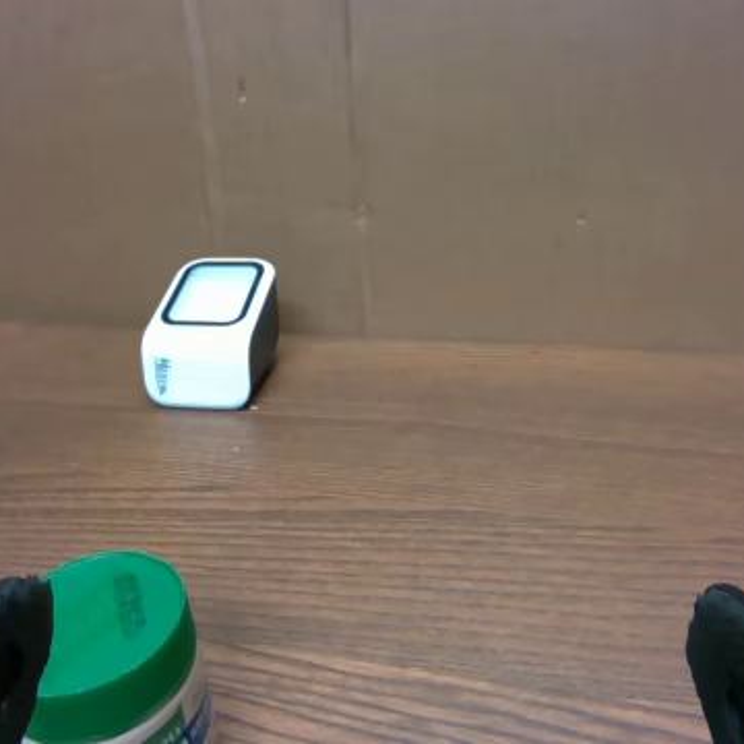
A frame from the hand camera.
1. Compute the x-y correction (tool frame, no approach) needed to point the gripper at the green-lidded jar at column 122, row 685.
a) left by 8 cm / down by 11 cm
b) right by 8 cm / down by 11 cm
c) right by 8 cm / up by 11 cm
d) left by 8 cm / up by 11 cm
a
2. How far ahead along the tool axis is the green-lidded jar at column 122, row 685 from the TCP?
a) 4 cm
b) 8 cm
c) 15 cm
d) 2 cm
b
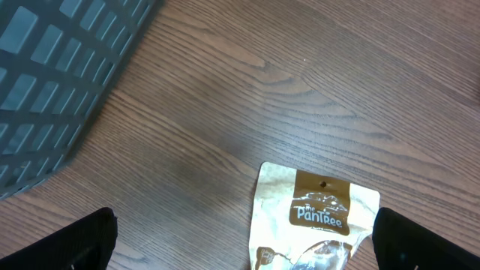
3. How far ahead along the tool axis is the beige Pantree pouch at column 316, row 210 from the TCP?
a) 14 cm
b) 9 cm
a
